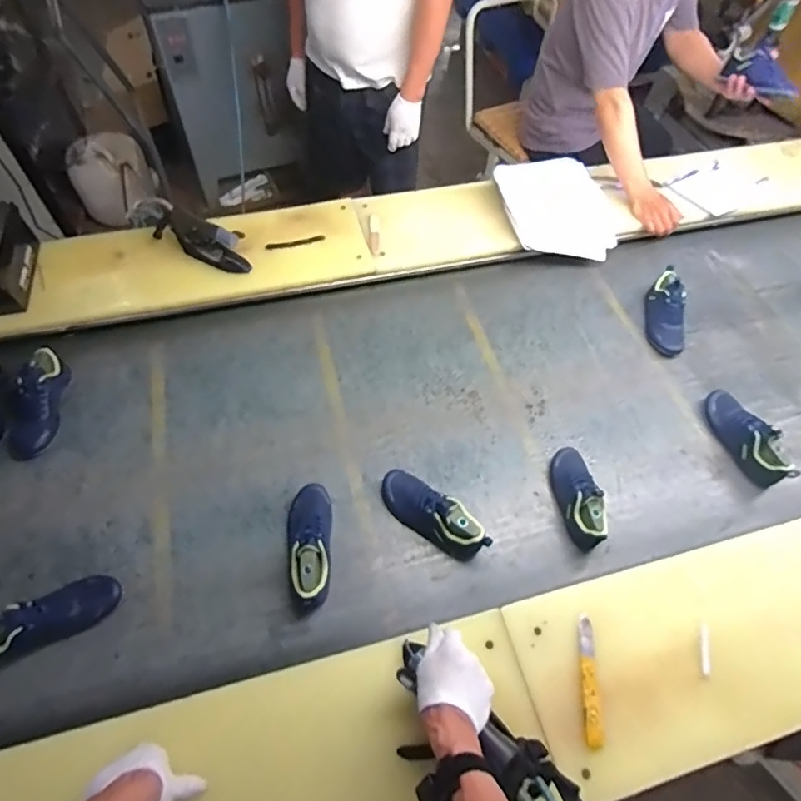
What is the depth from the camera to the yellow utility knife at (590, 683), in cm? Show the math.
Opposite edges: (584, 614), (595, 750)
Actual span parallel to the image plane ~ 19.7 cm
Span in the image = sqrt((595 - 584)**2 + (750 - 614)**2) = 136 px
Focal length ~ 510 px
Distance = focal length * actual span / span in the image = 510 * 19.7 / 136 = 73.9 cm
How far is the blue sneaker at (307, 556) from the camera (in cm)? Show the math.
Opposite edges: (309, 484), (309, 613)
Actual span parallel to the image plane ~ 21.8 cm
Span in the image = 613 - 484 = 129 px
Distance = focal length * actual span / span in the image = 510 * 21.8 / 129 = 86.2 cm
